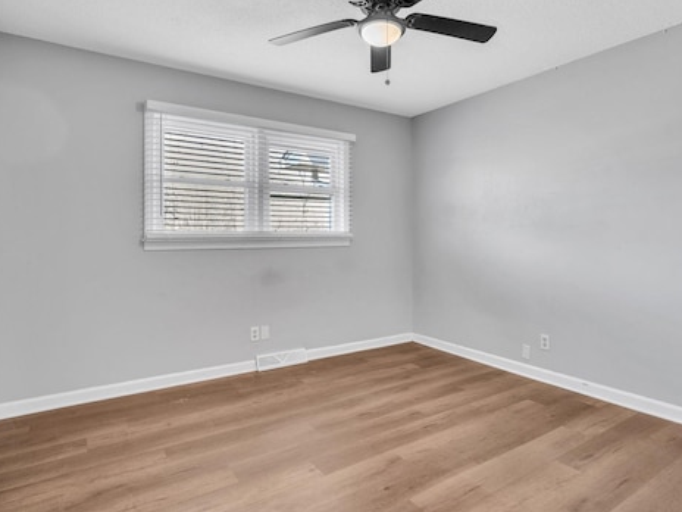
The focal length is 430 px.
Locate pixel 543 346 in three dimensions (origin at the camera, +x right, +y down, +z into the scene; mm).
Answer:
(1722, 765, 3562)

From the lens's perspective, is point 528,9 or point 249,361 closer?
point 528,9

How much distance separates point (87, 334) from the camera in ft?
10.8

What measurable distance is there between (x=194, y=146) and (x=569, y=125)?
3.10 m

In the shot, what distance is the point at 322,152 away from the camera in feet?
14.2

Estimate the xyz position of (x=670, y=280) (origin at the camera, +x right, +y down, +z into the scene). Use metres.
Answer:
(2.22, 0.16, 2.74)

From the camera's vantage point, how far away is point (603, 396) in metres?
3.14

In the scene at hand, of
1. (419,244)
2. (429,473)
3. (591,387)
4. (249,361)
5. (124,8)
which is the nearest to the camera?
(429,473)

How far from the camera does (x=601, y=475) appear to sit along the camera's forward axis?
216cm

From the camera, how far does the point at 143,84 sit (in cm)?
345

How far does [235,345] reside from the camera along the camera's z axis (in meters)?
3.88

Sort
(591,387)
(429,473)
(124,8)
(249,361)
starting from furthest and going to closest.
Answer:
(249,361), (591,387), (124,8), (429,473)

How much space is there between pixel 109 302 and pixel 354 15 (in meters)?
2.72

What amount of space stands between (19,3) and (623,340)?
177 inches

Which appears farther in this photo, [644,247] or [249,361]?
[249,361]

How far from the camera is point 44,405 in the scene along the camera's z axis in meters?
3.17

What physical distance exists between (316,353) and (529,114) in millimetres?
2987

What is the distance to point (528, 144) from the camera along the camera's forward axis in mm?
3637

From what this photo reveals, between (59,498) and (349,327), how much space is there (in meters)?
2.79

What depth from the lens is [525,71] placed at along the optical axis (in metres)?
3.46

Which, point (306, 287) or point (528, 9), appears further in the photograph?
point (306, 287)

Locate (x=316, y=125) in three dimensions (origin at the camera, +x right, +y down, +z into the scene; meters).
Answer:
(-0.23, -1.31, 4.26)

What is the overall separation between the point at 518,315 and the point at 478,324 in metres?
0.48
